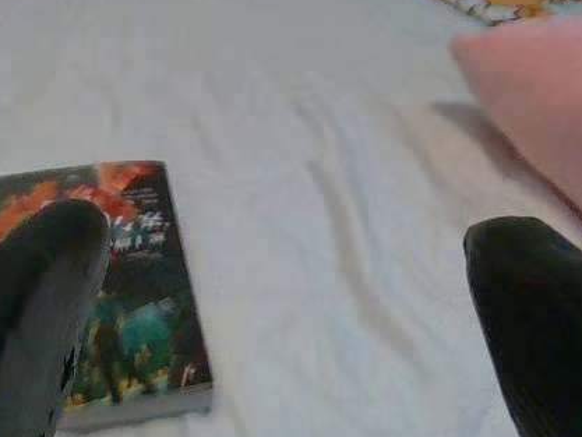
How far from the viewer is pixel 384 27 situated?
0.88 metres

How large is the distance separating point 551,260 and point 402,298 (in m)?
0.30

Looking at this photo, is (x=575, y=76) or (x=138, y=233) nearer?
(x=138, y=233)

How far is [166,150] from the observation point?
48.9 centimetres

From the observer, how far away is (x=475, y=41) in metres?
0.57

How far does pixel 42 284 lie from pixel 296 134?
1.598 feet

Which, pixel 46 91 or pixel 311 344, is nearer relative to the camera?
pixel 311 344

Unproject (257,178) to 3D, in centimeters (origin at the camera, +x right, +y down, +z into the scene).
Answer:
(-2.9, -3.3, 47.2)

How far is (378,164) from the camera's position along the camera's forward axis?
52.2cm

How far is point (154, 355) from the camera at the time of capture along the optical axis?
11.35 inches

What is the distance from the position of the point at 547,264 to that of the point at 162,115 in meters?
0.51

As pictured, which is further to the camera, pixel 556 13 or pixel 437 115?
pixel 556 13

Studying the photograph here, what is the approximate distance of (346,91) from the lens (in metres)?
0.66

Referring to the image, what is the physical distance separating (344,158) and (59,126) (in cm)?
26.4

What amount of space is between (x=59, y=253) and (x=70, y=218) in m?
0.01

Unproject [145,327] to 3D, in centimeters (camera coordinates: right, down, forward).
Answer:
(-7.8, 5.8, 30.0)

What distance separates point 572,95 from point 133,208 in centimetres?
34.6

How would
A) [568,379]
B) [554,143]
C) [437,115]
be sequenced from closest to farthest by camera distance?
[568,379] < [554,143] < [437,115]

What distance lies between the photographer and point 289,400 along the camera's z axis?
0.30 m

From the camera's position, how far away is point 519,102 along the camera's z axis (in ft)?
1.64

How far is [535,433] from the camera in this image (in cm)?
8.4

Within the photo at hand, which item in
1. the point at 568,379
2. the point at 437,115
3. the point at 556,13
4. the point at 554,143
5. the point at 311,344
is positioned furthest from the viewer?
the point at 556,13

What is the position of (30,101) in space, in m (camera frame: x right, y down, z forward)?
(-0.259, -0.116, 0.535)
